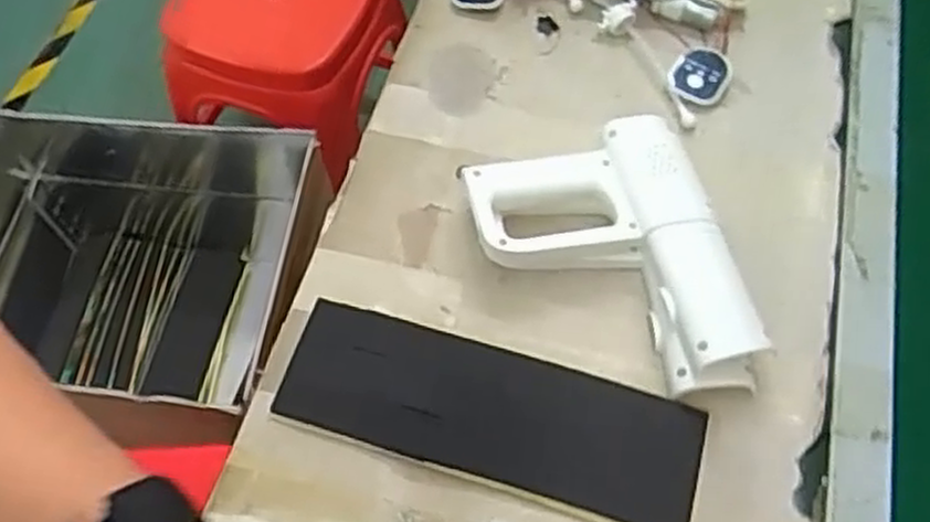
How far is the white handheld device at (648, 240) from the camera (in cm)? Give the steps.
Opposite edges: (628, 115), (747, 390)
Actual size ≈ 22.5 cm
Size in pixels = √((747 - 628)² + (390 - 115)²) = 300 px
Focal length ≈ 880 px
Distance from the camera = focal length · actual size / size in pixels = 880 · 22.5 / 300 = 66.0 cm
